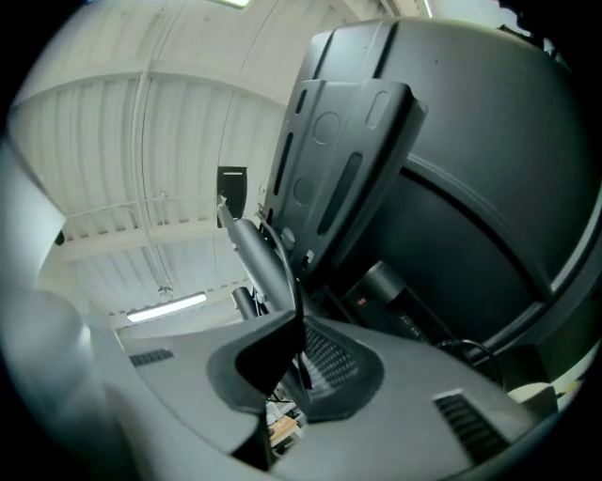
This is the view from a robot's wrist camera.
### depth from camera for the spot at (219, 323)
About 2.48 m.

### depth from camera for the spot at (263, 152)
About 1.51 m.

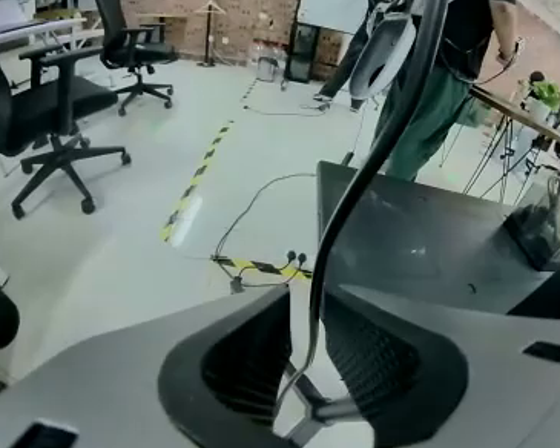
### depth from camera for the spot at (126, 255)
About 0.85 m.

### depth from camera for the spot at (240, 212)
About 1.08 m.

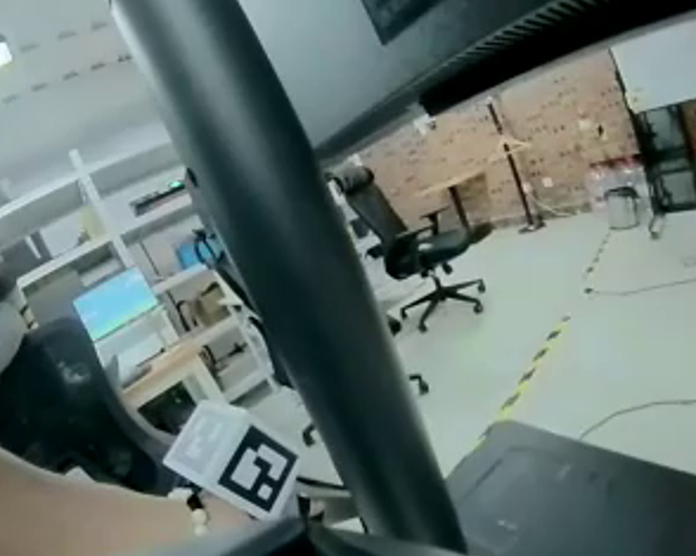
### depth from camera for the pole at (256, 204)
About 0.13 m.

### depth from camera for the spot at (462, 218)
About 4.06 m.

